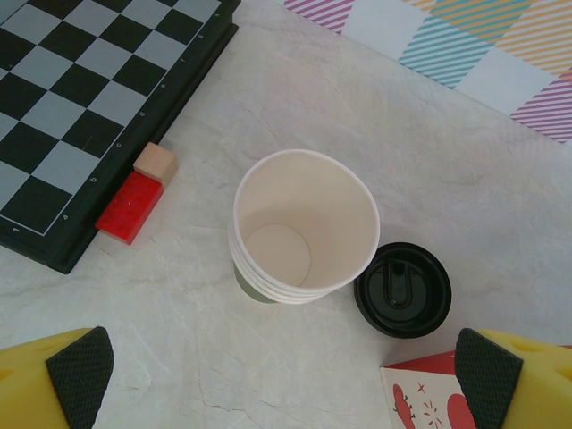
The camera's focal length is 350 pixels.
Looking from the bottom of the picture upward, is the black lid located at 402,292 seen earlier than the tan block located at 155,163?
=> Yes
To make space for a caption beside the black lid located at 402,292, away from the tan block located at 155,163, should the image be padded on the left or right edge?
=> Right
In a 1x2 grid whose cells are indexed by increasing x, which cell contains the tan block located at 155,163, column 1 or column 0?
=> Column 0
